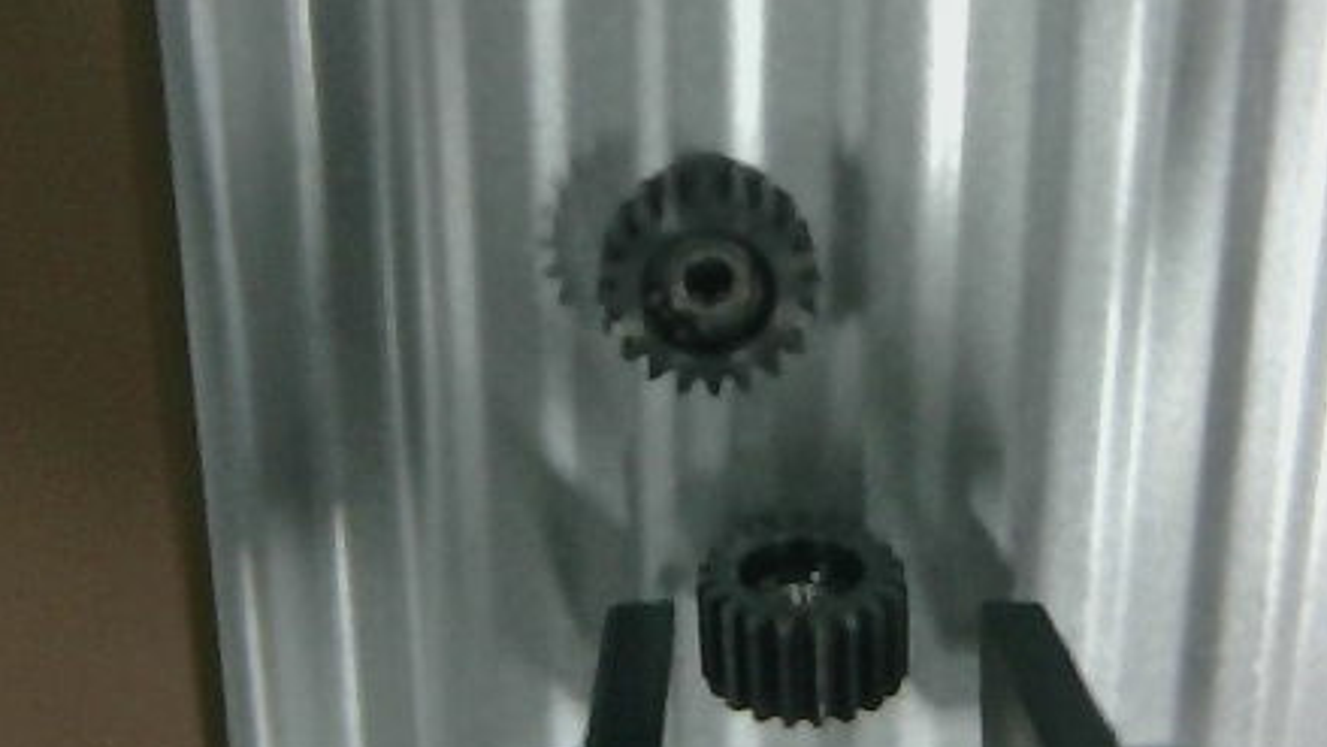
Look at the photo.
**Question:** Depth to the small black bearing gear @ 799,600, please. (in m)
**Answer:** 0.141 m

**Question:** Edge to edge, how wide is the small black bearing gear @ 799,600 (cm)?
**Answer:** 2.1 cm

